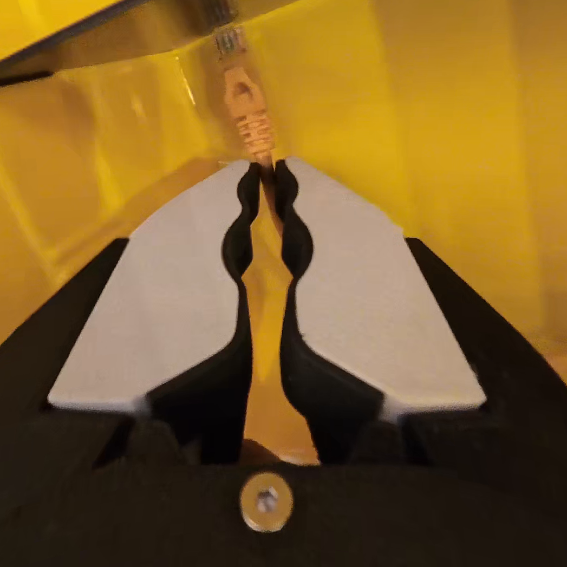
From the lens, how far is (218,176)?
11.1cm

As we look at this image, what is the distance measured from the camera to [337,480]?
0.057m

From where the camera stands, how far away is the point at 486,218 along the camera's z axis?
0.464 ft

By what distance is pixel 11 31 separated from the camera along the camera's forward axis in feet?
0.302

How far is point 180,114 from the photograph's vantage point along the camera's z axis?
0.451 ft

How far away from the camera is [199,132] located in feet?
0.475

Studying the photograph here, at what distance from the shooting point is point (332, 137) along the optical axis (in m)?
0.143

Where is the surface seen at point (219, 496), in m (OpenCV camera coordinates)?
(-0.008, 0.023, 0.055)

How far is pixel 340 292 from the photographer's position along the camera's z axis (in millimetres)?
83

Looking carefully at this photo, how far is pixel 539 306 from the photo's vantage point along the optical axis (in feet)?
0.501
